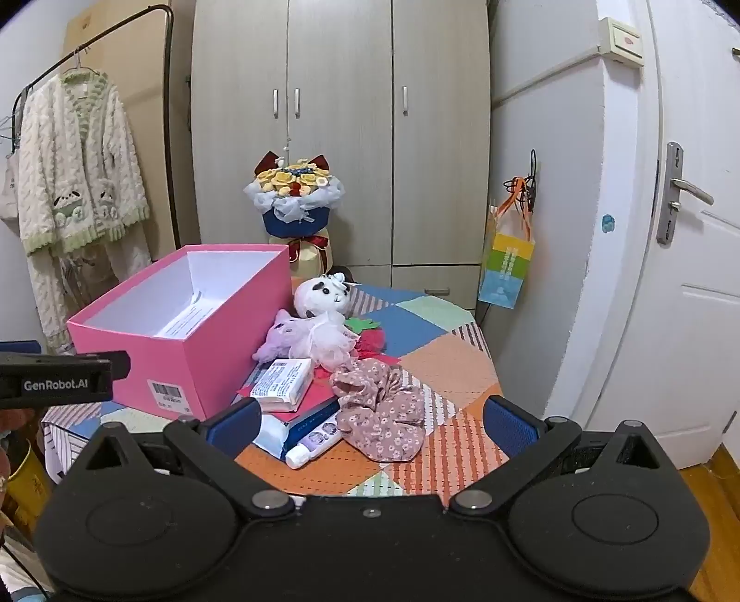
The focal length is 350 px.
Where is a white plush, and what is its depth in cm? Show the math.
Pixel: (324, 293)
Edge pixels: (294, 297), (348, 293)
Apparent size = sqrt((348 - 294)^2 + (297 - 293)^2) = 54 px
Actual size ≈ 7.9 cm
Depth = focal length * actual size / apparent size = 350 * 7.9 / 54 = 51.2 cm
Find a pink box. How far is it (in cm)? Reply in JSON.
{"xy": [217, 327], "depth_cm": 33.0}
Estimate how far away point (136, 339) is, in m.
0.278
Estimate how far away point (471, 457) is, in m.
0.302
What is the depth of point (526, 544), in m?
0.042
